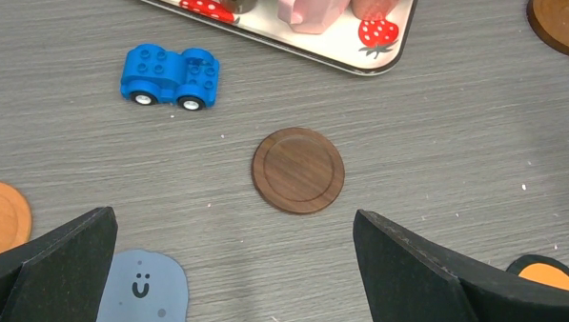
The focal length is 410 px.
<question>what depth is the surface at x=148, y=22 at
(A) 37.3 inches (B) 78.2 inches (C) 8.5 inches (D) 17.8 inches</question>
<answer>D</answer>
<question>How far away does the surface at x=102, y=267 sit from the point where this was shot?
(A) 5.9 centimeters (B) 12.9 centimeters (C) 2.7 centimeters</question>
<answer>B</answer>
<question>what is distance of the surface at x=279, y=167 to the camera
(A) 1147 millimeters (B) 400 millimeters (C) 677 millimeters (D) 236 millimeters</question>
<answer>B</answer>
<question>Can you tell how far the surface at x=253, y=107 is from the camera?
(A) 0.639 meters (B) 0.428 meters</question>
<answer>B</answer>
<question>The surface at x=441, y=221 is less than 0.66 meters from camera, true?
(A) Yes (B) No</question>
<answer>A</answer>
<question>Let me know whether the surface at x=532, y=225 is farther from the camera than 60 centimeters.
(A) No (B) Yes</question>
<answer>A</answer>
